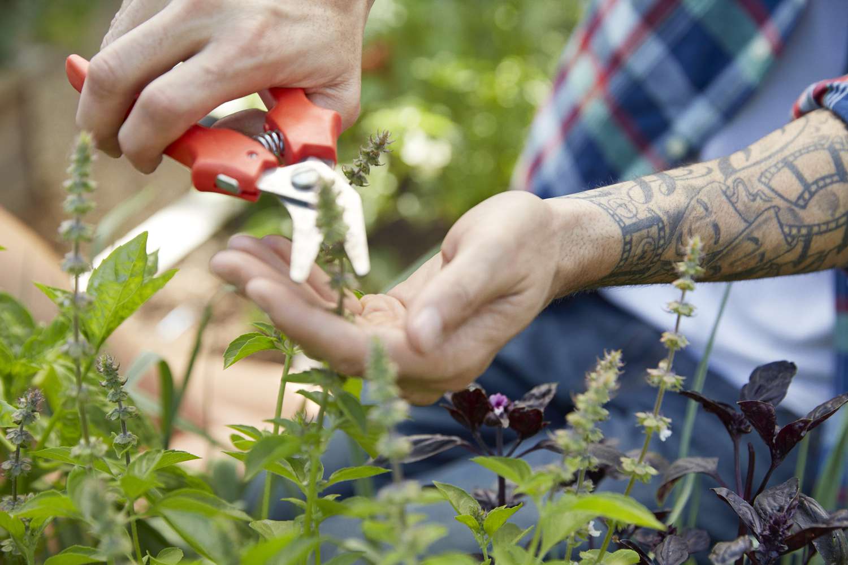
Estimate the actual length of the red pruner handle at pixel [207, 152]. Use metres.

It's about 0.118 metres long.

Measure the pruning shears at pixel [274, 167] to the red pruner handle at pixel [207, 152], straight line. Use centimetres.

It comes to 3.7 centimetres.

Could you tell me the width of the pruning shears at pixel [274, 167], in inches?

Looks like 2.4 inches.

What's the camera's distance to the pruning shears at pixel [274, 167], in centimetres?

Close to 61.3 centimetres.

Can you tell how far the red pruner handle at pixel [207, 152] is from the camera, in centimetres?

About 61.5 centimetres from the camera.

